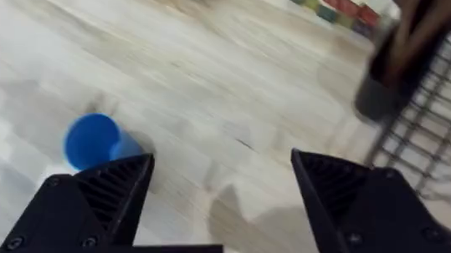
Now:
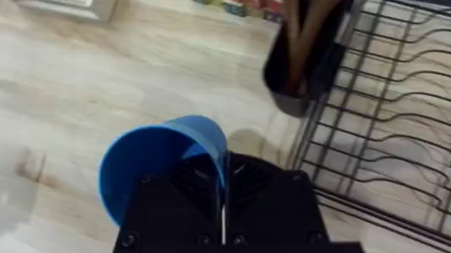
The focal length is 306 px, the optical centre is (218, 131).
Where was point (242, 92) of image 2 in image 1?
[319, 88]
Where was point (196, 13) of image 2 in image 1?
[289, 10]
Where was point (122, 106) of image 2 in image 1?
[201, 75]
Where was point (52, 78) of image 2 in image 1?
[140, 35]
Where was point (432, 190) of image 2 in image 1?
out of view
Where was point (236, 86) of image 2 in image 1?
[314, 82]
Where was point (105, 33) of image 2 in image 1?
[200, 8]
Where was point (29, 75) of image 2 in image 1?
[119, 28]
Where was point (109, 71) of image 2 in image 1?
[196, 41]
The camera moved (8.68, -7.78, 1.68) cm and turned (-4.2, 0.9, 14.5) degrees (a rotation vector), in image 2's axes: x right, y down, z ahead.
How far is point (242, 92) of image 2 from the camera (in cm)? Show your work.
Match in image 1: (319, 88)
Lens distortion: small
Corrected for the turn = (319, 88) rotated by (4.2, -0.9, -14.5) degrees = (298, 42)
Shift in x = 298 - 242 = 56 px
Pixels from centre = 298 - 218 = 80 px
Depth = (focal length * move right - pixels from centre * move ahead) / shift = (306 * 8.68 - 80 * 1.68) / 56 = (2656.08 - 134.4) / 56 = 2521.68 / 56 = 45.0 cm
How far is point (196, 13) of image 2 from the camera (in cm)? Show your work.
Match in image 1: (289, 10)
Lens distortion: small
Corrected for the turn = (289, 10) rotated by (4.2, -0.9, -14.5) degrees = (250, -30)
Shift in x = 250 - 196 = 54 px
Pixels from centre = 250 - 218 = 32 px
Depth = (focal length * move right - pixels from centre * move ahead) / shift = (306 * 8.68 - 32 * 1.68) / 54 = (2656.08 - 53.76) / 54 = 2602.32 / 54 = 48.2 cm
